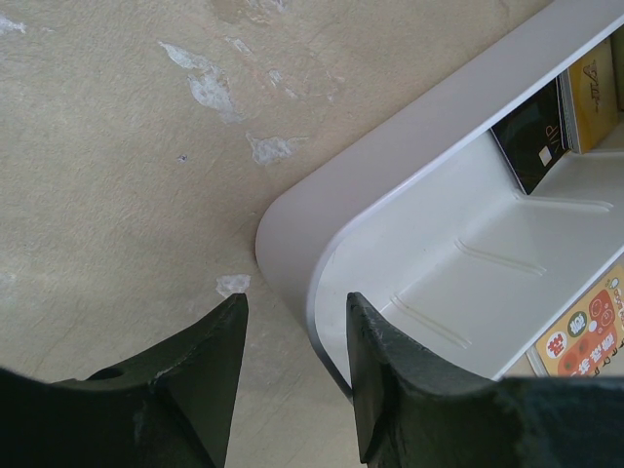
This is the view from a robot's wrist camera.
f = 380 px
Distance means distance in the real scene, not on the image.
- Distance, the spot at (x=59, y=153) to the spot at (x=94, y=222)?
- Roughly 3.0cm in a straight line.
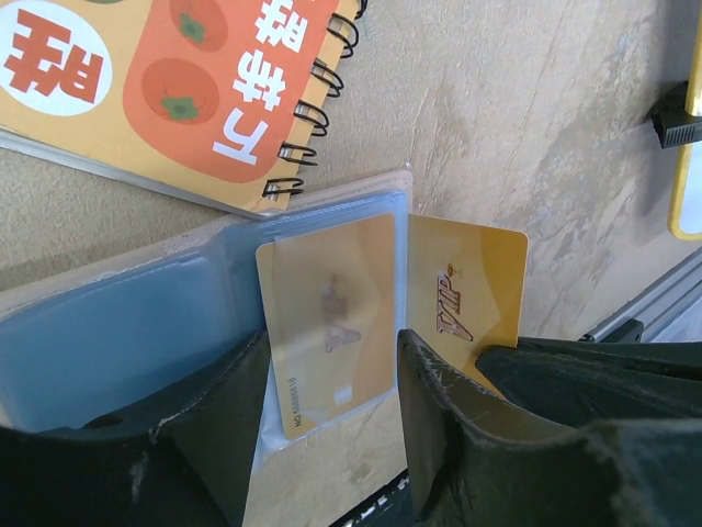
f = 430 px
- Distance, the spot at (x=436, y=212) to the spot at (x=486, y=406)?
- Roughly 11.8cm in a straight line.
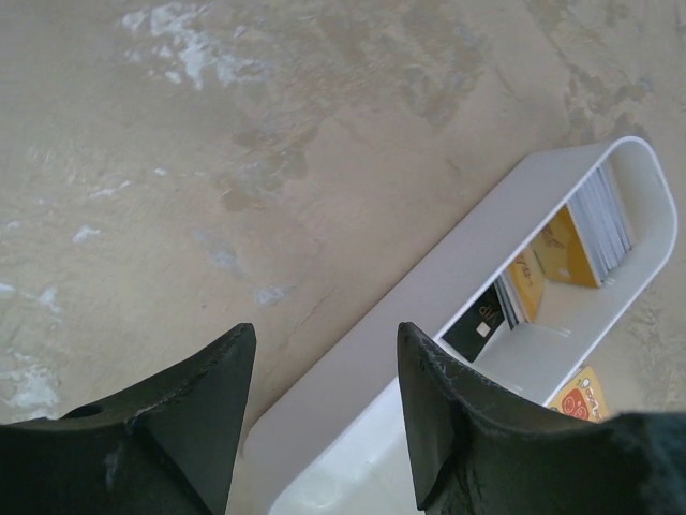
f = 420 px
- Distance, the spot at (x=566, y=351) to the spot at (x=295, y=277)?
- Roughly 19.0cm in a straight line.
